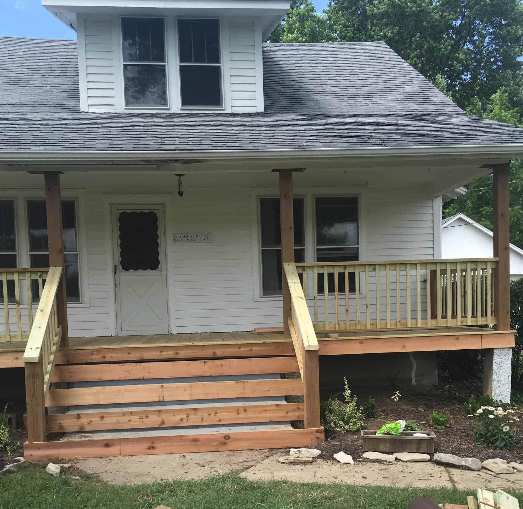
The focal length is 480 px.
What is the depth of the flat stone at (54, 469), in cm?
444.5
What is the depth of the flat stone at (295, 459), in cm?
465.6
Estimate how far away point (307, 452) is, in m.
4.828
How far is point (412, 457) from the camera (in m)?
4.711
